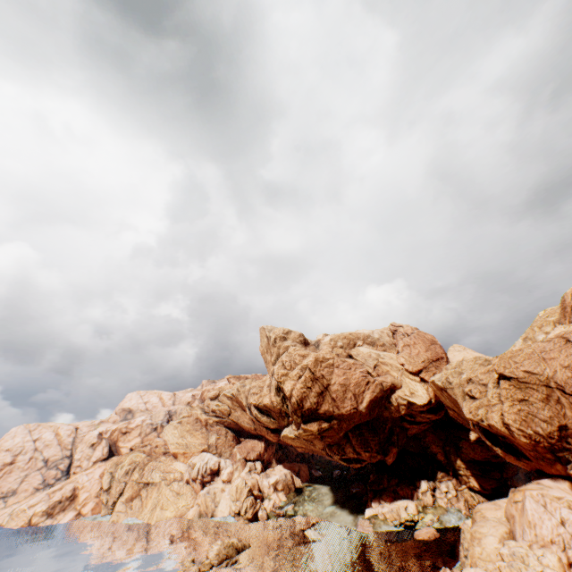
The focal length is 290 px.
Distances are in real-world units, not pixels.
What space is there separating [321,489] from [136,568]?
1779 inches

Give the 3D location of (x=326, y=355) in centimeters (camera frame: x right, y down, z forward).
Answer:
(869, 1480, 6109)

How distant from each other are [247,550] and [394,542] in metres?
25.8

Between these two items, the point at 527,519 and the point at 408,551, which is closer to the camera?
the point at 527,519

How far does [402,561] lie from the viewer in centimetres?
4244

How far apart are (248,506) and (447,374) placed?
177 feet

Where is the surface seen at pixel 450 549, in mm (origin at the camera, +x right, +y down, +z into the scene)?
(26053, 41587, 45188)

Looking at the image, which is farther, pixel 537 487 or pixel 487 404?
pixel 487 404

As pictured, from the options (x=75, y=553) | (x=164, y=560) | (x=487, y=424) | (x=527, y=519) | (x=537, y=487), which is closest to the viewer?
(x=527, y=519)

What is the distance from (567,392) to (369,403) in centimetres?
2996

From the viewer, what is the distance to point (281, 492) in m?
74.8

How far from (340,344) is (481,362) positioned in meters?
30.4

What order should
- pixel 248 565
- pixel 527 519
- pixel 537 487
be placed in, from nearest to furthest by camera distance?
pixel 527 519 < pixel 537 487 < pixel 248 565

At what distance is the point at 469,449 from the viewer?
63031 millimetres

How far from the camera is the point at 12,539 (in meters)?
67.7

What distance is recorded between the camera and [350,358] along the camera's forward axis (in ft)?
218

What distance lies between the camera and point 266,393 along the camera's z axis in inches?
3103

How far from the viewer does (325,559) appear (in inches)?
1767

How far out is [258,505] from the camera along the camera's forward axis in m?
67.5

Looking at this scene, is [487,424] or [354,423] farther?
[354,423]

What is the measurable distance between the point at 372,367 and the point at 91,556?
65181 millimetres

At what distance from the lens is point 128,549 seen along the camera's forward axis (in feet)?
183

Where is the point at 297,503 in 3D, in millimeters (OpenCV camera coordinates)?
(2810, 54740, 71938)
